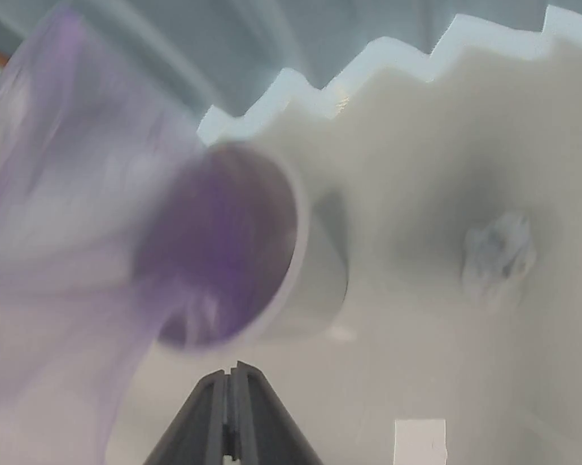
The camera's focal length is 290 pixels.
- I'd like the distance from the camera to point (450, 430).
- The camera is 0.319 meters from point (450, 430).
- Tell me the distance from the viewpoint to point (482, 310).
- 0.357 meters, roughly.
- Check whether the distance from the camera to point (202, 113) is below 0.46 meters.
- nope
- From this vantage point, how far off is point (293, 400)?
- Looks like 0.416 meters.
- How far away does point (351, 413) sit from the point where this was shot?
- The depth is 0.377 meters.
